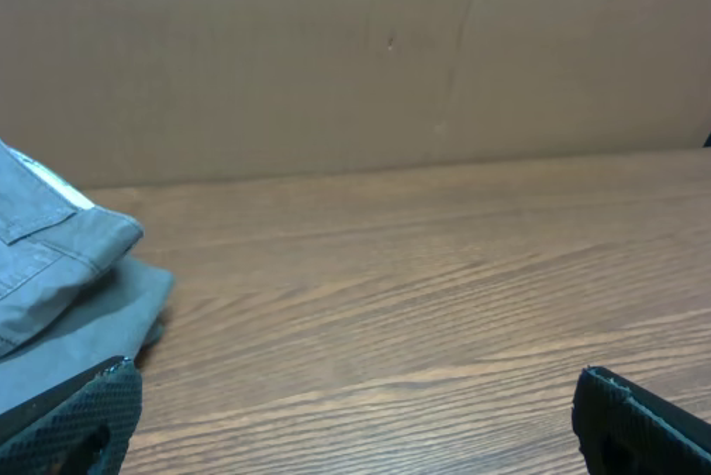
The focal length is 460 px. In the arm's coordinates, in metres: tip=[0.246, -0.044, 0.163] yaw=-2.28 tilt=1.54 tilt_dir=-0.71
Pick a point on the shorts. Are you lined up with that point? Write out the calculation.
Shorts: pixel (10, 264)
Spot straight below the gripper: below the image
Gap right in the image ≈ -0.192 m
Gap up in the image ≈ 0.145 m
Image right, in the arm's axes = (cos(yaw), sin(yaw)) = (cos(-2.28), sin(-2.28)) = (-0.651, -0.759)
Image up, in the arm's axes = (-sin(yaw), cos(yaw)) = (0.759, -0.651)
Move = gap right × image right + gap up × image up = -0.192 × (-0.651, -0.759) + 0.145 × (0.759, -0.651) = (0.235, 0.051) m
Goal = tip + move = (0.246, -0.044) + (0.235, 0.051) = (0.481, 0.007) m
Length of the move = √(0.235² + 0.051²) = 0.240 m
Lined up (within 0.02 m)? 0.240 ≥ 0.02, so no
